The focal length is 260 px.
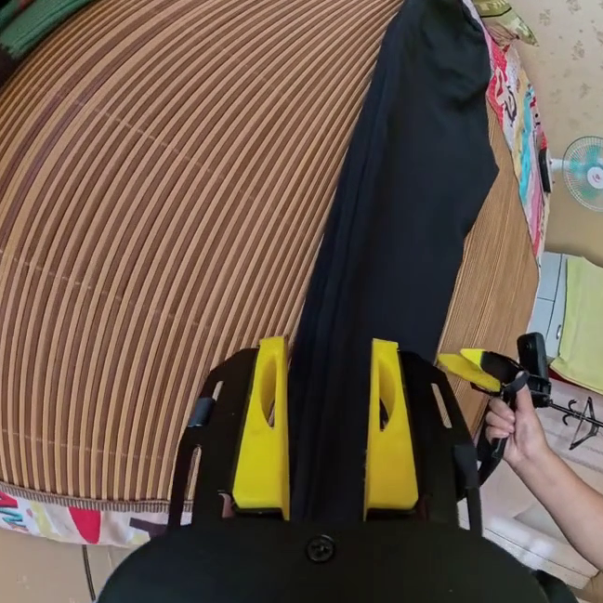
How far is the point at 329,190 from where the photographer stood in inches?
9.52

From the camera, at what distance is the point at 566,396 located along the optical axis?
1.44 metres

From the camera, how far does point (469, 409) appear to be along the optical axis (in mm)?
605

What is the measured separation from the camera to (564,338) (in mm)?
1376

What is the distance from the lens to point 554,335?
1.45 m

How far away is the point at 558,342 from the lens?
1.41 metres
